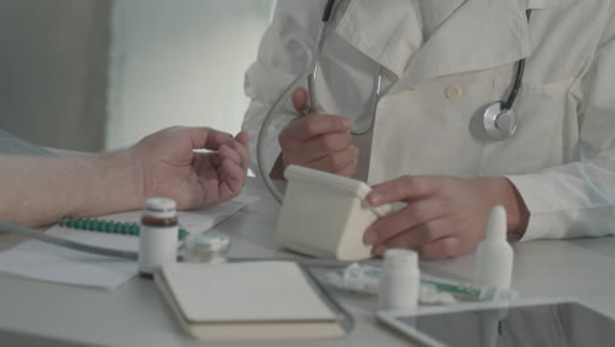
Input: Camera distance of the white medical device at [326, 214] in m? Just the number.
Output: 1.43
Input: How far is the white medical device at [326, 214] from the glass vial with blue cap at [158, 235] in m? Just the number.
Output: 0.20
Input: I'd like to know which is nearer the camera: the spot at pixel [515, 96] or the notebook at [250, 301].
Output: notebook at [250, 301]
Input: From where this photo was taken, how far away is the small bottle at [494, 254] in m? Just the number.
Output: 1.35
Input: What's the z-distance of the stethoscope chest piece from the camera in m? Just the number.
Output: 1.75
Input: From the camera, how far is the glass vial with blue cap at [158, 235] in m? Just the number.
Output: 1.32
